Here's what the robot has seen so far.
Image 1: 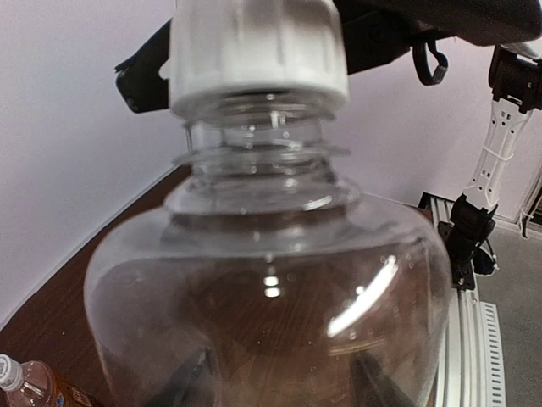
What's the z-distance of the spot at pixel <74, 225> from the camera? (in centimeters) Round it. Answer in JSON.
{"estimate_cm": 51}
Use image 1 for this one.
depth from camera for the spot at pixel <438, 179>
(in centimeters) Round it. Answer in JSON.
{"estimate_cm": 67}
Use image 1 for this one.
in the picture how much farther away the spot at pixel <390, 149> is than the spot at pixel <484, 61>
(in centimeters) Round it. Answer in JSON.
{"estimate_cm": 21}
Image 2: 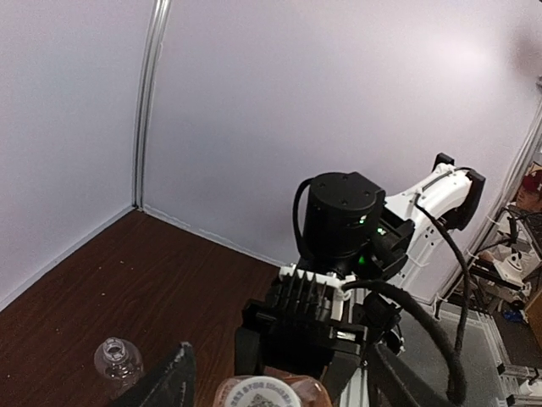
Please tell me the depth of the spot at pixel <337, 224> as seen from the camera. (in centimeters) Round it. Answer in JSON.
{"estimate_cm": 22}
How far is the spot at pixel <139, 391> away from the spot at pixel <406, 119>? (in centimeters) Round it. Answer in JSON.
{"estimate_cm": 69}
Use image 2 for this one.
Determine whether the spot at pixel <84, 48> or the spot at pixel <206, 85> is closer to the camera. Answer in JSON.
{"estimate": "spot at pixel <84, 48>"}
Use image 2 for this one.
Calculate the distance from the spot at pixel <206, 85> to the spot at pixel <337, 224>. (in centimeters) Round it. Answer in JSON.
{"estimate_cm": 62}
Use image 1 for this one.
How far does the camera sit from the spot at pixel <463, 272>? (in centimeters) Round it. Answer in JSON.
{"estimate_cm": 47}
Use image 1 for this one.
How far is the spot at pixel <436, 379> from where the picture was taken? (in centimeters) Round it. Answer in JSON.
{"estimate_cm": 32}
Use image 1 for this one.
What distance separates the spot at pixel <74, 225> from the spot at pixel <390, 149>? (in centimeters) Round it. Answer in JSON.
{"estimate_cm": 76}
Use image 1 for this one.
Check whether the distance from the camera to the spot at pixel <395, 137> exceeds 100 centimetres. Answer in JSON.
{"estimate": false}
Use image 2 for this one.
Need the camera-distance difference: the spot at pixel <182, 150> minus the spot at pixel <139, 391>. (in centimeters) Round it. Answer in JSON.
{"estimate_cm": 72}
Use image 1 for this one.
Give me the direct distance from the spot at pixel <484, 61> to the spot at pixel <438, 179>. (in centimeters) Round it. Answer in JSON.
{"estimate_cm": 33}
